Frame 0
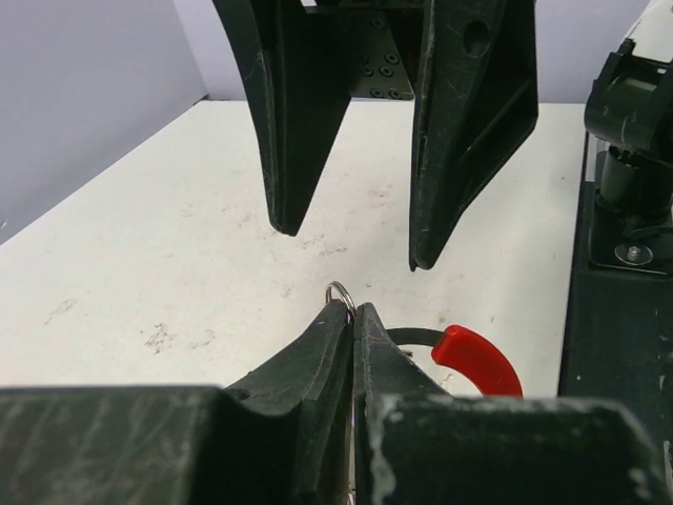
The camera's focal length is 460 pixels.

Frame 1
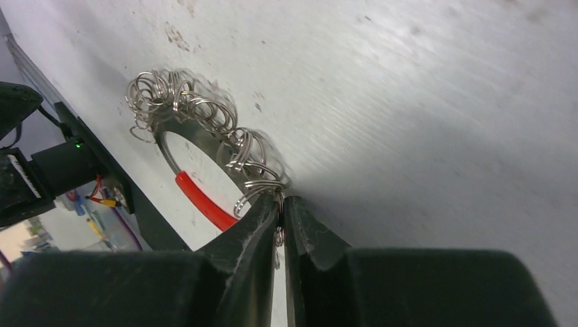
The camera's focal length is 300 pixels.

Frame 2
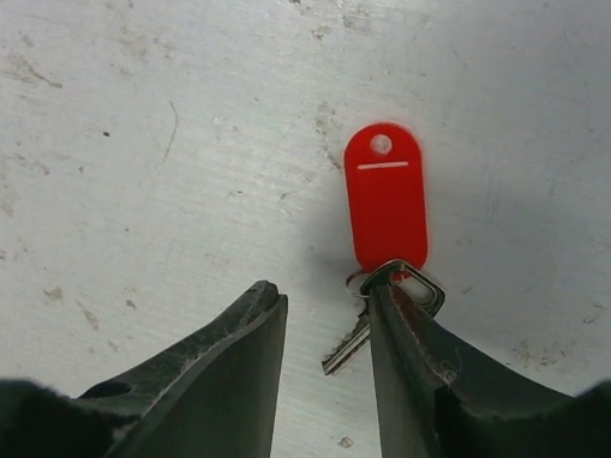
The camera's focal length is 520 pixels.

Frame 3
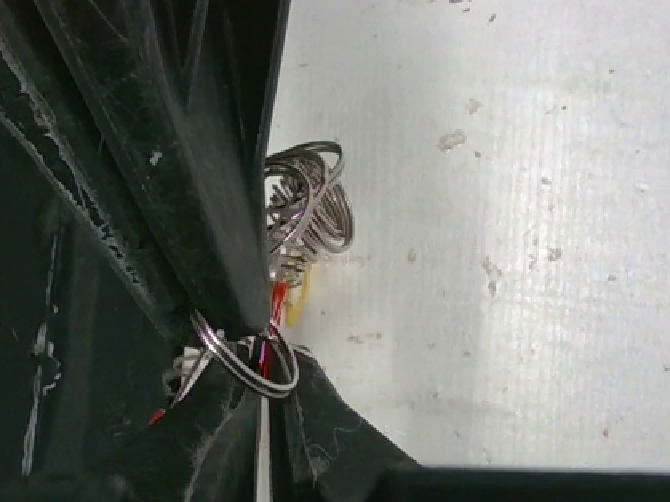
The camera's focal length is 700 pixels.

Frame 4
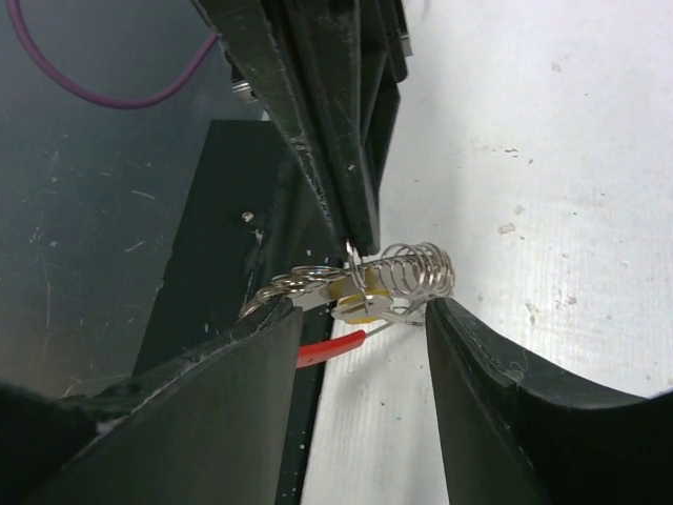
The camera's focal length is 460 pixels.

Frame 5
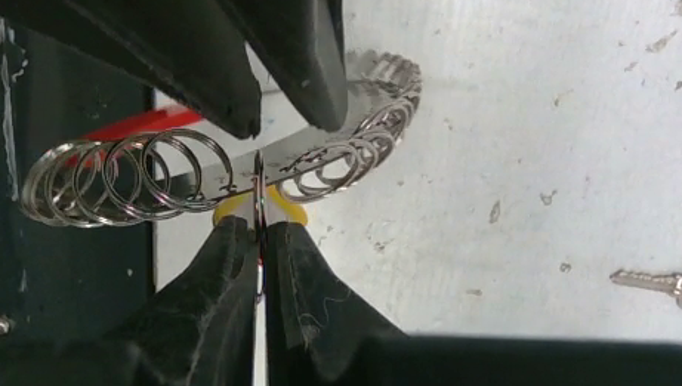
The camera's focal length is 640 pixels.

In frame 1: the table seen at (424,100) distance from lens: 0.09 m.
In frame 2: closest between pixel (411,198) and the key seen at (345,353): Pixel (411,198).
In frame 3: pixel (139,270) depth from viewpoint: 0.10 m.
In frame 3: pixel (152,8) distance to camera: 0.09 m.
